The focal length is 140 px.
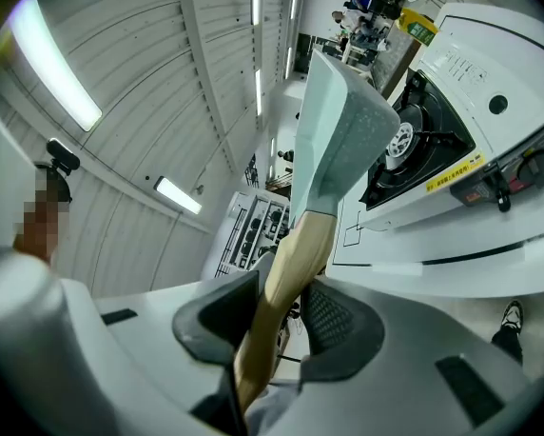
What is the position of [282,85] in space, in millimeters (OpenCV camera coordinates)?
(320, -4682, 3909)

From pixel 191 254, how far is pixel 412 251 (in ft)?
13.76

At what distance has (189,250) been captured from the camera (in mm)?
3388

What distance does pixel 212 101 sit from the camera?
198.0 centimetres

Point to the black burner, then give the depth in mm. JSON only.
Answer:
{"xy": [406, 148], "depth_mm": 159}

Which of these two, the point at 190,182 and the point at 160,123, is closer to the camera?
the point at 160,123

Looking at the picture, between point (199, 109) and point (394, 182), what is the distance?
2924 mm

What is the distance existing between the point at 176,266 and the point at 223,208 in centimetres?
198.7

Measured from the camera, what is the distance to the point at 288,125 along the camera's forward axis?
4.16 meters

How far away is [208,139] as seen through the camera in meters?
2.61

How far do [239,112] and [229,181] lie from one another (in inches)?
77.71

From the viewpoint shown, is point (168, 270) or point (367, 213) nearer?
point (367, 213)

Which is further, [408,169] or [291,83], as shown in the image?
[291,83]

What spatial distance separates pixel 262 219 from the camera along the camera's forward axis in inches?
146.90

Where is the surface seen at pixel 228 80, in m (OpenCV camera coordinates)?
(-0.943, -2.789, 2.174)

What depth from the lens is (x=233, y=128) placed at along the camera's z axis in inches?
122.14

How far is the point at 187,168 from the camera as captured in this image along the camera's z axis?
7.890 feet

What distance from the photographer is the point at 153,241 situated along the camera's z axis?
2.12 m
